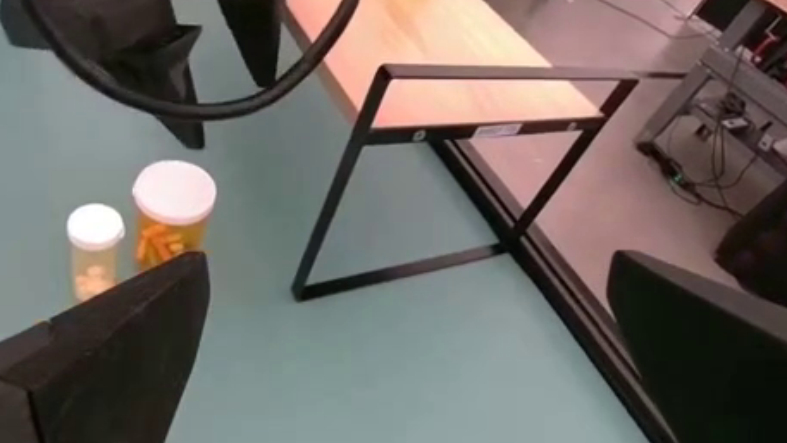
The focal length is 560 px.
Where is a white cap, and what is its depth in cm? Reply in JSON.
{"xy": [173, 188], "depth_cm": 31.5}
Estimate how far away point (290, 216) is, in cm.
41.8
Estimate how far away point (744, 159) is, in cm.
250.9
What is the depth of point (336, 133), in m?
0.509
